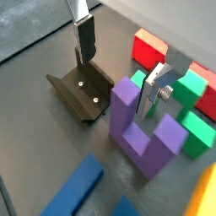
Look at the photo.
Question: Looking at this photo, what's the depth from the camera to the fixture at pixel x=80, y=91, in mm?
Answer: 301 mm

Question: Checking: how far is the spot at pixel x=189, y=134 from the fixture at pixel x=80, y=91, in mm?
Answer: 224 mm

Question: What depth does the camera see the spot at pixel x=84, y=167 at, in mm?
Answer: 205 mm

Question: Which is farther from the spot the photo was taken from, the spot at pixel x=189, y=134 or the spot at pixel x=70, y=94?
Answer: The spot at pixel x=70, y=94

